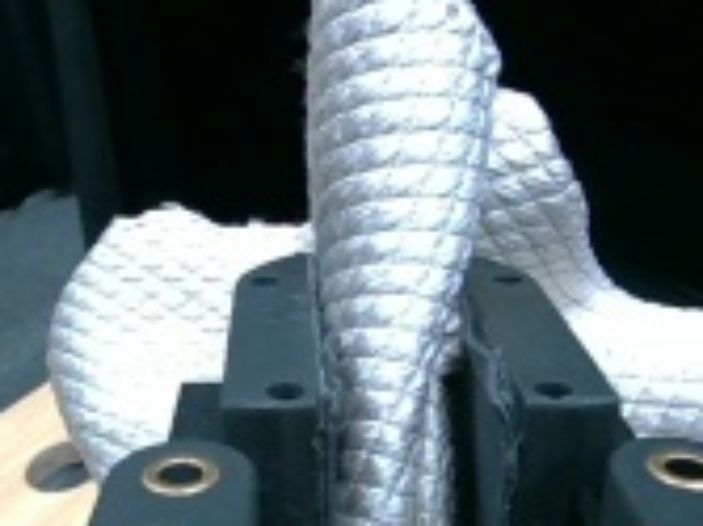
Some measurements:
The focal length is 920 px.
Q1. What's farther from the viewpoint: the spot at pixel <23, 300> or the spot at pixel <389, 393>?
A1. the spot at pixel <23, 300>

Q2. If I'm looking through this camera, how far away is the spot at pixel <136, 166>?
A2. 1.471m

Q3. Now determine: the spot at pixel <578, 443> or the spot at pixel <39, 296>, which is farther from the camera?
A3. the spot at pixel <39, 296>

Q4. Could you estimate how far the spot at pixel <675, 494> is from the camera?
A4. 0.071m

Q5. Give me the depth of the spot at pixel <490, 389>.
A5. 0.088m

